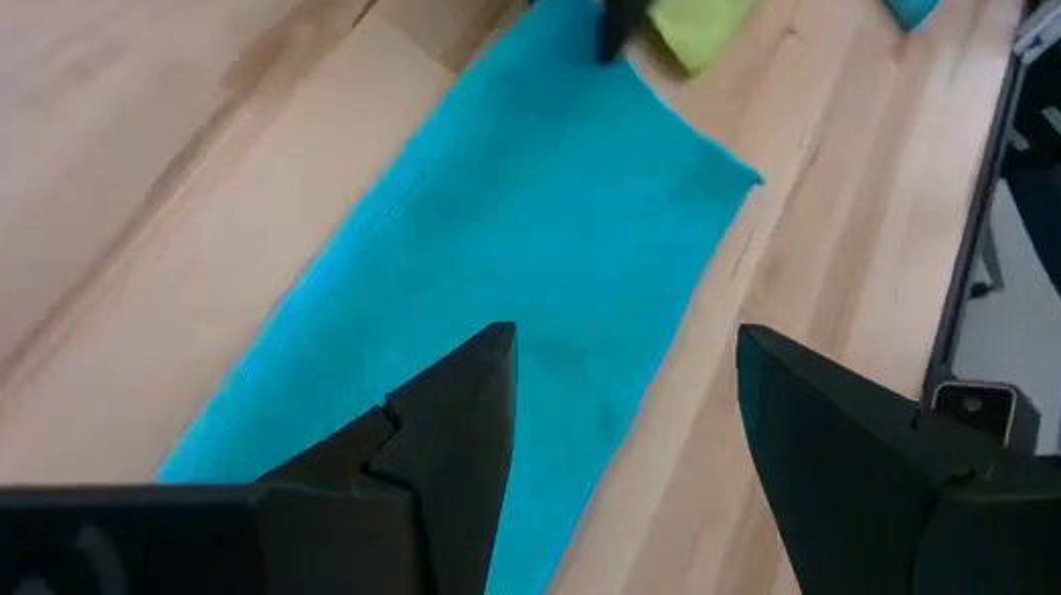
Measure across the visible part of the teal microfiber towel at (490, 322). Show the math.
Real span ~ 14.5 cm
Edge pixels: (349, 219), (629, 424)
Span in pixels = sqrt((629 - 349)**2 + (424 - 219)**2) = 347 px
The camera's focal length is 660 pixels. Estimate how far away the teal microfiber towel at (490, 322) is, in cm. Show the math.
Distance from the camera = focal length * real span / span in pixels = 660 * 14.5 / 347 = 27.6 cm
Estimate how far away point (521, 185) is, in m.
0.281
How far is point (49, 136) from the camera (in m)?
0.207
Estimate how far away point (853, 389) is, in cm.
7.9
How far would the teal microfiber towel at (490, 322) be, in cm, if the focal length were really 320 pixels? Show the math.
Distance from the camera = focal length * real span / span in pixels = 320 * 14.5 / 347 = 13.4 cm
